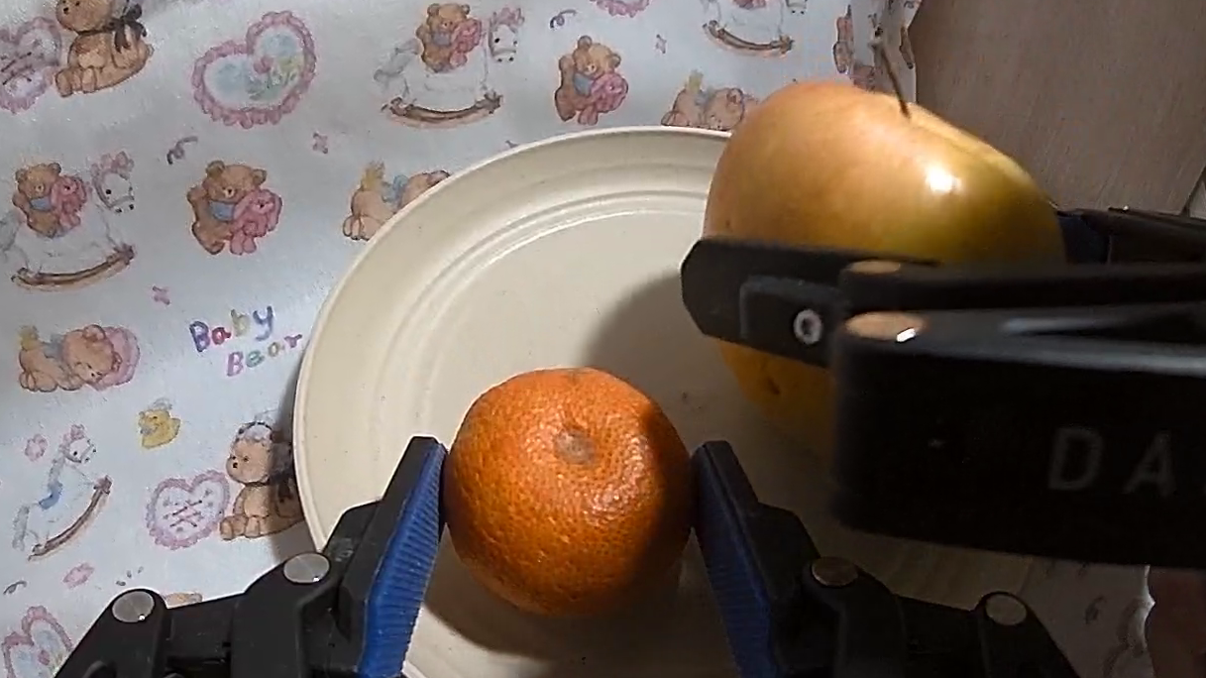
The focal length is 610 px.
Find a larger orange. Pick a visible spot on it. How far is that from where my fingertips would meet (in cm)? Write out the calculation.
Where the fingertips would meet: pixel (560, 454), depth ≈ 13.1 cm
Larger orange: pixel (568, 482), depth ≈ 10.0 cm
Forward = object depth − fingertip depth = 10.0 − 13.1 = -3.1 cm
Right of the fingertips ≈ 0.1 cm
Down from the fingertips ≈ -0.3 cm
Distance = √(forward² + right² + down²) = √((-3.1)² + 0.1² + (-0.3)²) = 3.1 cm
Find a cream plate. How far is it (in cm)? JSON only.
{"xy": [541, 258], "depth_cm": 19.3}
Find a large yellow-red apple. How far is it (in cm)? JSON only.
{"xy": [826, 164], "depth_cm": 9.9}
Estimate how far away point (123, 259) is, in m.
0.153
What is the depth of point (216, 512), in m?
0.141
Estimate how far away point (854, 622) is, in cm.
6.4
